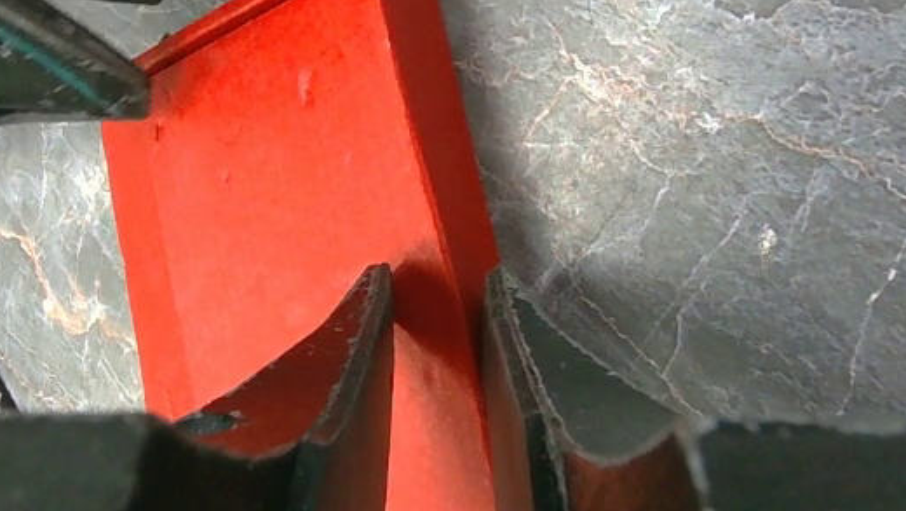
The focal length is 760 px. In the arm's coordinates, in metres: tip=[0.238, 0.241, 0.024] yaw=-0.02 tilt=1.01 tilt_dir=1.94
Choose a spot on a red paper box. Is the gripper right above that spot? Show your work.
Red paper box: pixel (295, 166)
Where the gripper would land: (439, 278)
Error right in the picture ≈ -0.034 m
Error up in the picture ≈ 0.023 m
Picture right, in the arm's axes = (cos(yaw), sin(yaw)) = (cos(-0.02), sin(-0.02)) = (1.000, -0.020)
Picture up, in the arm's axes = (-sin(yaw), cos(yaw)) = (0.020, 1.000)
Move = error right · picture right + error up · picture up = -0.034 · (1.000, -0.020) + 0.023 · (0.020, 1.000) = (-0.034, 0.024) m
New position = tip + move = (0.238, 0.241) + (-0.034, 0.024) = (0.204, 0.265) m
Length of the move = √((-0.034)² + 0.024²) = 0.042 m
Lined up (within 0.02 m)? 0.042 ≥ 0.02, so no
